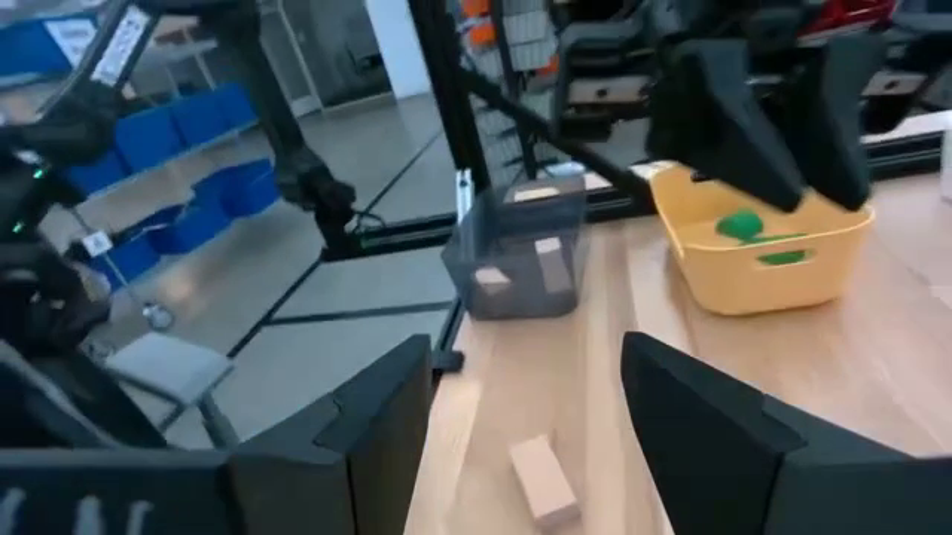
What three-part shift, in the hand's frame, reaches the block at pixel [551, 497] (millimetres)?
Right: 38 millimetres / down: 190 millimetres / forward: 143 millimetres.
